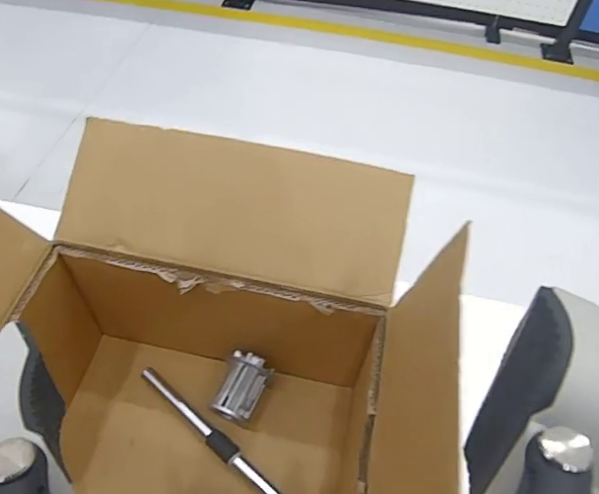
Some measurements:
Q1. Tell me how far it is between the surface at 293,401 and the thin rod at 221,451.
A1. 8.8 cm.

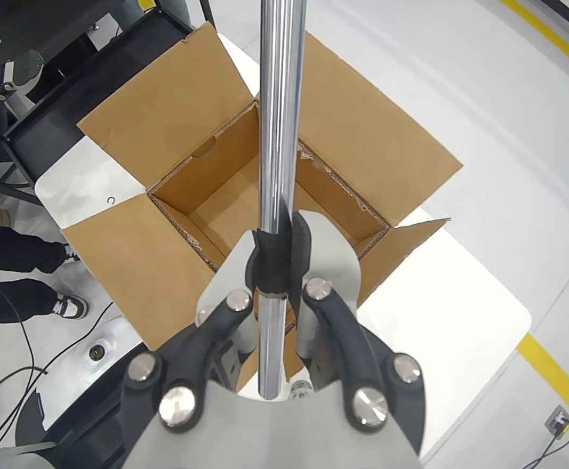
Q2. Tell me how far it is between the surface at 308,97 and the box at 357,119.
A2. 8.3 cm.

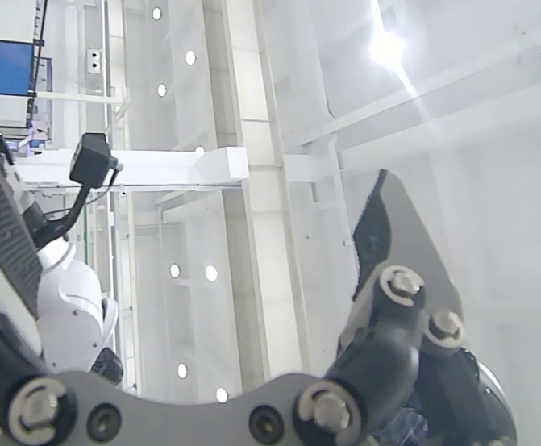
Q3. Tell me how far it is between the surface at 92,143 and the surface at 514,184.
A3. 408.0 cm.

